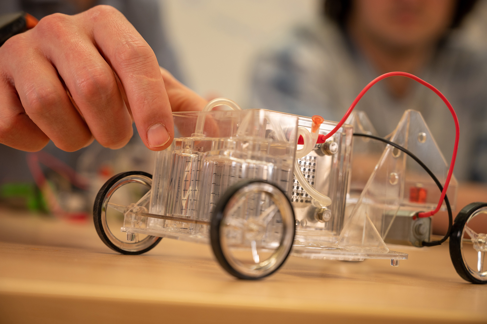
direct distance the black wire at pixel column 432, row 177–the red wire at pixel column 442, row 98 ... 37mm.
the black wire at pixel column 432, row 177 depth (from camera) ... 203mm.
sensor-to-clear plastic tube at pixel column 306, row 152 distance ... 184mm.
